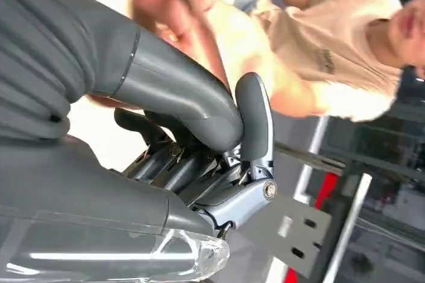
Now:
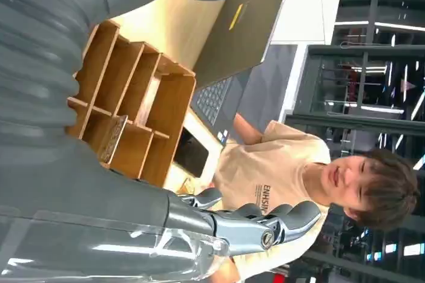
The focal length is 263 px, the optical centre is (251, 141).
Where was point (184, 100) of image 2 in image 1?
out of view
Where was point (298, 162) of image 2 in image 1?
[358, 20]
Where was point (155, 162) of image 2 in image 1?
out of view
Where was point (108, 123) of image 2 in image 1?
out of view
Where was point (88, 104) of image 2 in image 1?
out of view
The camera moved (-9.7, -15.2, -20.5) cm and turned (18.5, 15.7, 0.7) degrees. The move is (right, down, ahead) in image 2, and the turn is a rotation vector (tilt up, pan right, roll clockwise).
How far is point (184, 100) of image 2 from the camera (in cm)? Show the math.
In image 1: out of view, so can't triangulate
Depth by eye ≈ 37.2 cm
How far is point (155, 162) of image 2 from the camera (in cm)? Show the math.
In image 1: out of view, so can't triangulate
Depth by eye ≈ 35.7 cm
